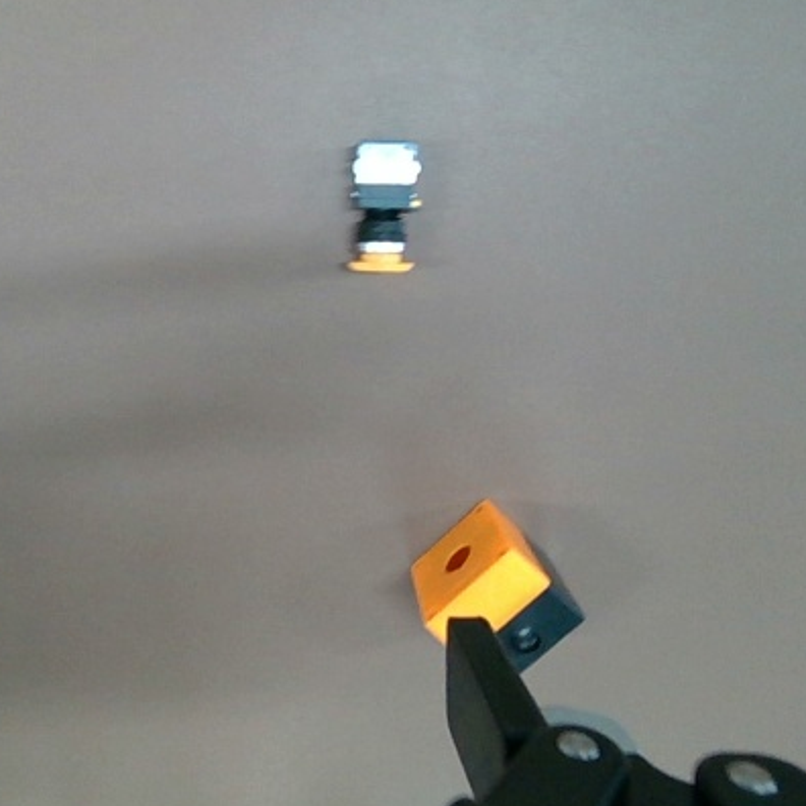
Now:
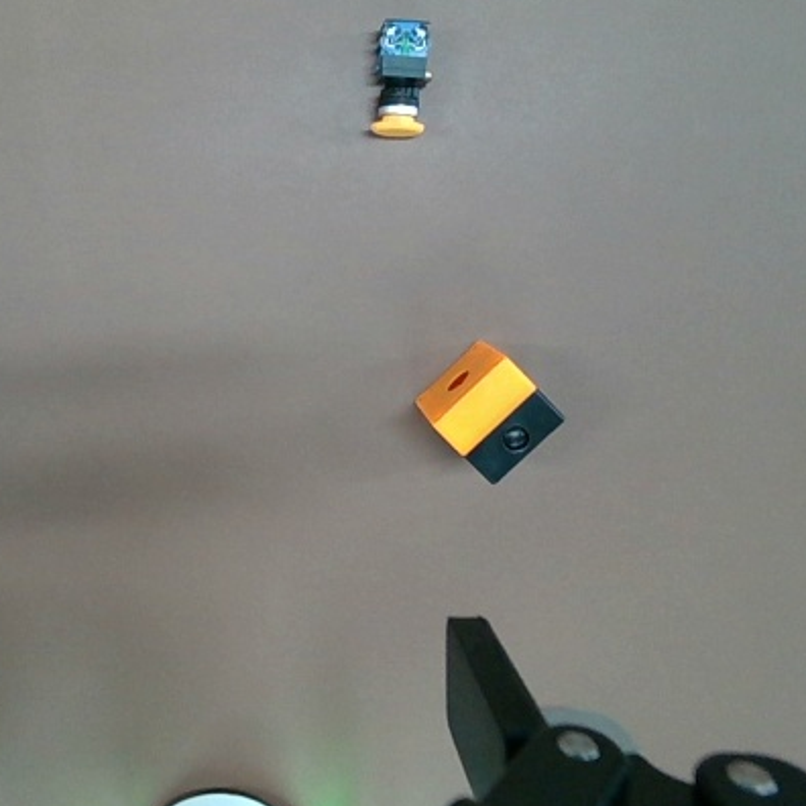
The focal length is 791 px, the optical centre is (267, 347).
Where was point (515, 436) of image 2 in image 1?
[526, 636]
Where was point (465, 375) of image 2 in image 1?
[466, 552]
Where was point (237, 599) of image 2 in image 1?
[216, 774]
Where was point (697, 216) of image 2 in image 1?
[747, 352]
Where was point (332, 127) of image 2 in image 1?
[307, 258]
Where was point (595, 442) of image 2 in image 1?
[624, 609]
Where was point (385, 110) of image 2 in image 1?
[365, 248]
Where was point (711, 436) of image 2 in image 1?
[764, 601]
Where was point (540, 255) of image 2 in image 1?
[556, 401]
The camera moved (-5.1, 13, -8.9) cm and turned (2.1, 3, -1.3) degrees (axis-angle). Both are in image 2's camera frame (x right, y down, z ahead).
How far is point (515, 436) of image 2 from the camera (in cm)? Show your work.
In image 1: (526, 636)
Lens distortion: small
With the camera's turn undone = (526, 636) rotated by (-2.1, -3, 1.3) degrees = (477, 670)
Disparity in y = 670 - 436 = 234 px
Pixels from centre = 670 - 347 = 323 px
Depth = (focal length * move down - pixels from centre * move ahead) / disparity = (791 * 13 - 323 * (-8.9)) / 234 = (10283 - (-2874.7)) / 234 = 13157.7 / 234 = 56.2 cm
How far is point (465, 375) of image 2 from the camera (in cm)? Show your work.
In image 1: (466, 552)
Lens distortion: small
With the camera's turn undone = (466, 552) rotated by (-2.1, -3, 1.3) degrees = (419, 585)
Disparity in y = 585 - 375 = 210 px
Pixels from centre = 585 - 347 = 238 px
Depth = (focal length * move down - pixels from centre * move ahead) / disparity = (791 * 13 - 238 * (-8.9)) / 210 = (10283 - (-2118.2)) / 210 = 12401.2 / 210 = 59.1 cm
